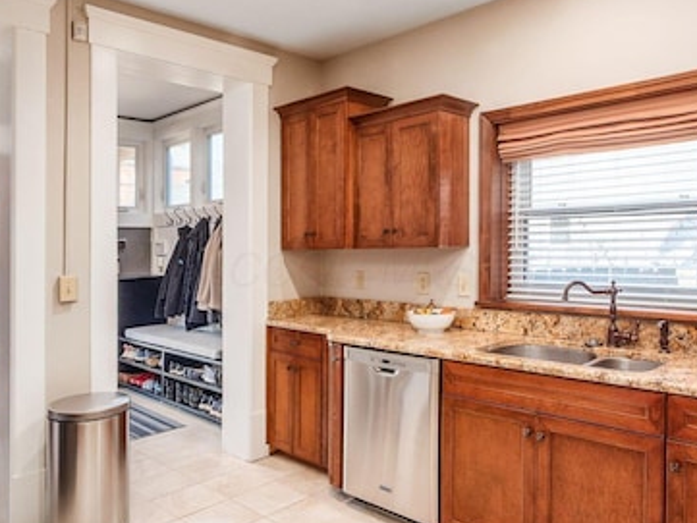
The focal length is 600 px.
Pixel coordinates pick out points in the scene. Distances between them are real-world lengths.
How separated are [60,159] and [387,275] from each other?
1.97 metres

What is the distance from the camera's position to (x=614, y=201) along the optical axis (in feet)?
9.62

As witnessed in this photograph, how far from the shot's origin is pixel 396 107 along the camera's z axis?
11.1 ft

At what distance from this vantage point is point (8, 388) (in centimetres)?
288

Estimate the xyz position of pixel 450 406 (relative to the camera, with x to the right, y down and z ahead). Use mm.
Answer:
(462, 653, 2695)

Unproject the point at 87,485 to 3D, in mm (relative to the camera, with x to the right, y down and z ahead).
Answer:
(-1146, 987, 2639)

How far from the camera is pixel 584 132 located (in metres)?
2.95

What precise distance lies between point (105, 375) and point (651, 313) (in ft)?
8.88

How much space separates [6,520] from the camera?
9.41 ft

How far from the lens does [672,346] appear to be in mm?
2608

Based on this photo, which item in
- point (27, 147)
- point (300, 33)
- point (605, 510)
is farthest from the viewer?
point (300, 33)

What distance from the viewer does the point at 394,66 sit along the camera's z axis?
3822 mm

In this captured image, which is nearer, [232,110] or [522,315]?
[522,315]

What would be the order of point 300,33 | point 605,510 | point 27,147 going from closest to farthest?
point 605,510, point 27,147, point 300,33

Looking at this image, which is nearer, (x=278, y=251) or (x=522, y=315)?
(x=522, y=315)

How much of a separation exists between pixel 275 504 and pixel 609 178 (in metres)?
2.39

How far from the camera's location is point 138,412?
16.3ft

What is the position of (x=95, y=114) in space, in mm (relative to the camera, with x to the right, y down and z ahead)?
(-1295, -750, 3096)

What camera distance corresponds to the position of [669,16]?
2648 mm

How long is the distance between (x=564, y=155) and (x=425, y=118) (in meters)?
0.76

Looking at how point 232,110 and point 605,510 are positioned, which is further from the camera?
point 232,110

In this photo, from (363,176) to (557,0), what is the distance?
139cm

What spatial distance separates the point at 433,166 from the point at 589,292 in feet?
3.43
